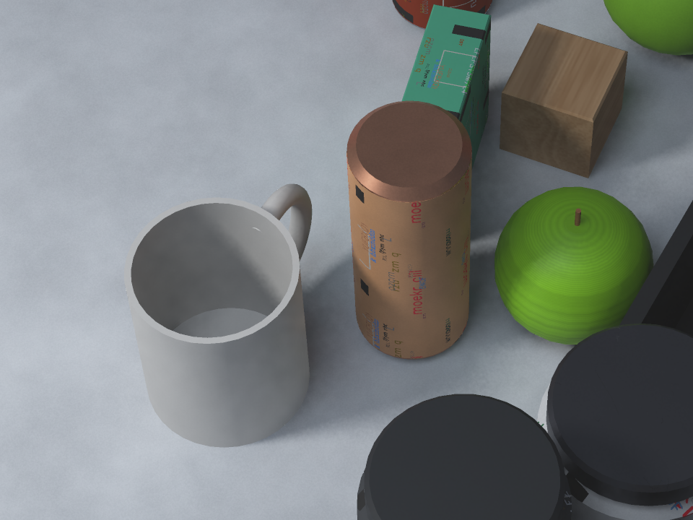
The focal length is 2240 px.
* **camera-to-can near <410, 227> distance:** 94.7 centimeters
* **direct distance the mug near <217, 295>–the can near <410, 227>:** 13.5 centimeters
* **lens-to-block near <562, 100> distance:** 106.3 centimeters
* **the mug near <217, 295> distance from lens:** 104.5 centimeters
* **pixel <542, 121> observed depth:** 107.3 centimeters
